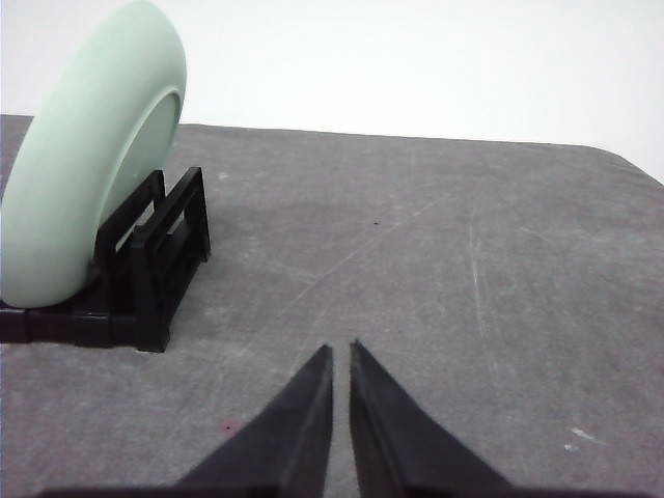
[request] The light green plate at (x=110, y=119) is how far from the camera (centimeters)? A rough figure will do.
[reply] The depth is 23 cm.
